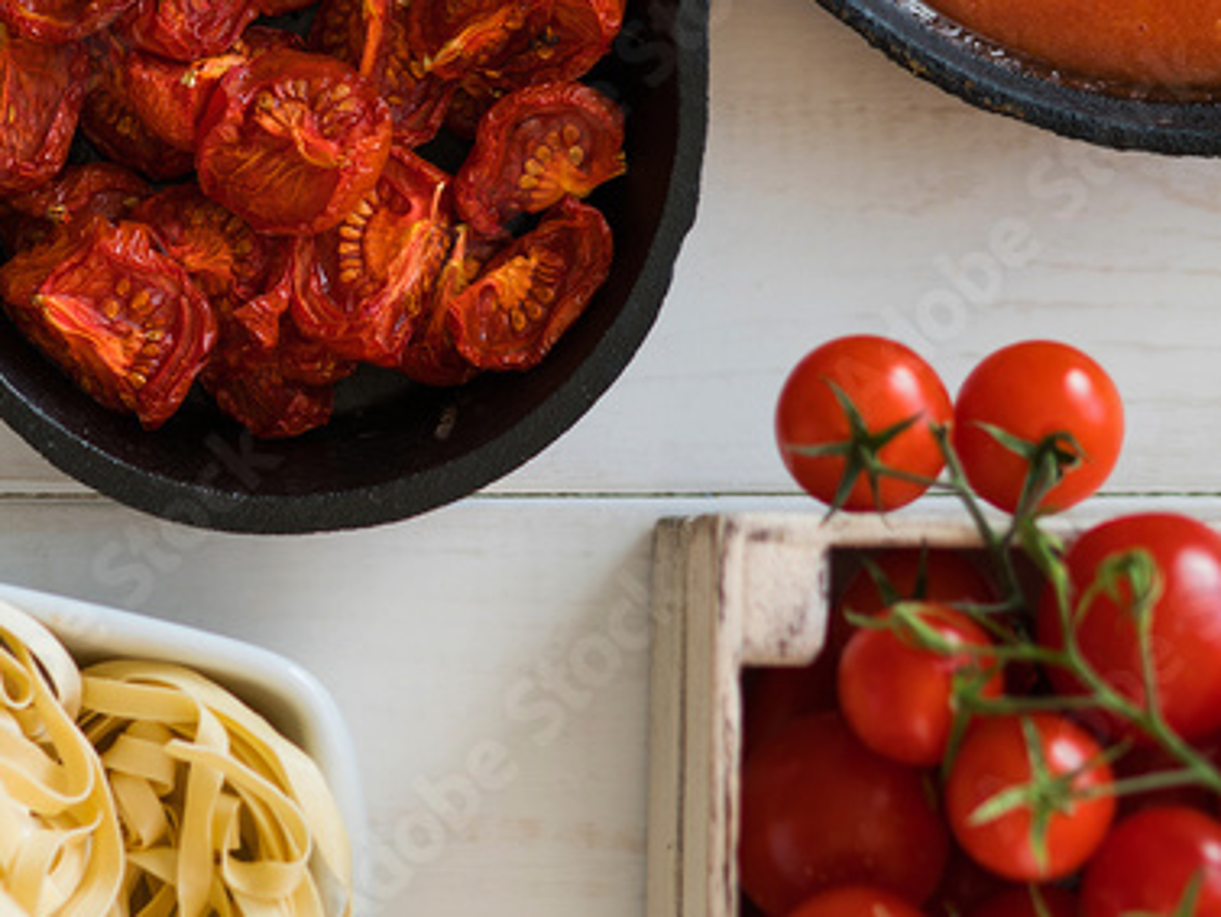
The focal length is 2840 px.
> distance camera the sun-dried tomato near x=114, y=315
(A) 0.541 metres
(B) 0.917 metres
A
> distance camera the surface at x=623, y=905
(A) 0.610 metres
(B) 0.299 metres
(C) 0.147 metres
A
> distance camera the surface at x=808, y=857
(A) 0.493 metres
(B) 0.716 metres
A
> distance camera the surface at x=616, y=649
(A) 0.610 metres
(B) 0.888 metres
A
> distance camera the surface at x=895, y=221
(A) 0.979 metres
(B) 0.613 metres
B
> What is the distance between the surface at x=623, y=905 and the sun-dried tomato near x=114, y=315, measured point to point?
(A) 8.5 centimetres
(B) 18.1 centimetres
B
